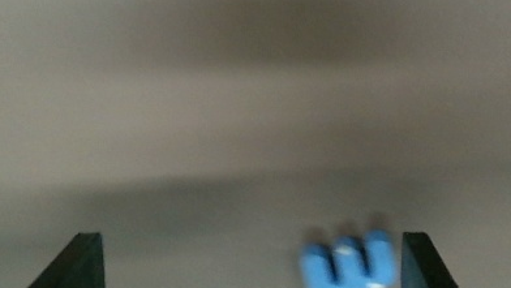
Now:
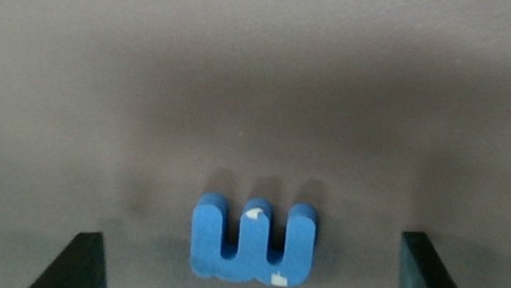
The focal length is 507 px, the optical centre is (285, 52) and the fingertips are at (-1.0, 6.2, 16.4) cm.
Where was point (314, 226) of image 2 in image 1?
[388, 244]
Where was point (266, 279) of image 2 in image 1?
out of view
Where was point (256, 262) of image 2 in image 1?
[357, 280]
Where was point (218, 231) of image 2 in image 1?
[326, 270]
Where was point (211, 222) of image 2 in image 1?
[320, 266]
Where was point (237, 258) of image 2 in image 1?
[344, 282]
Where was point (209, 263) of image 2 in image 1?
out of view
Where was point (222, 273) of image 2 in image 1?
out of view
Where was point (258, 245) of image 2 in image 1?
[356, 269]
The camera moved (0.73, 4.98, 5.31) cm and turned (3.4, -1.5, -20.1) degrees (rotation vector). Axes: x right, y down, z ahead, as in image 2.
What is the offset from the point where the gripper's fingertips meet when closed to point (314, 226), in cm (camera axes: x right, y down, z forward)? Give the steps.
Same point in image 1: (388, 244)
Lens distortion: small
With the camera's turn undone = (388, 244) rotated by (-3.4, 1.5, 20.1) degrees = (325, 307)
Parallax in y = 307 - 226 = 81 px
Pixels from centre = 307 - 52 = 255 px
Depth = (focal length * move down - pixels from centre * move ahead) / parallax = (507 * 4.98 - 255 * 5.31) / 81 = (2524.86 - 1354.05) / 81 = 1170.81 / 81 = 14.5 cm
Right of the camera = (x - centre x) * depth / focal length = (314 - 285) * 14.5 / 507 = 0.8 cm
Down from the camera = (y - centre y) * depth / focal length = (226 - 52) * 14.5 / 507 = 5.0 cm
Offset = (right, down, depth) - fingertips = (0.8, 5.0, 14.5) - (-1.0, 6.2, 16.4) = (1.8, -1.2, -1.9) cm
Between the fingers? maybe
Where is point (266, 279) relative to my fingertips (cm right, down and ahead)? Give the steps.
Same point in image 1: out of view, so can't triangulate
Depth by eye ~ 14.8 cm
Right of the camera = (x - centre x) * depth / focal length = (266 - 285) * 14.8 / 507 = -0.6 cm
Down from the camera = (y - centre y) * depth / focal length = (279 - 52) * 14.8 / 507 = 6.6 cm
Offset = (right, down, depth) - fingertips = (-0.6, 6.6, 14.8) - (-1.0, 6.2, 16.4) = (0.4, 0.4, -1.6) cm
Between the fingers? yes
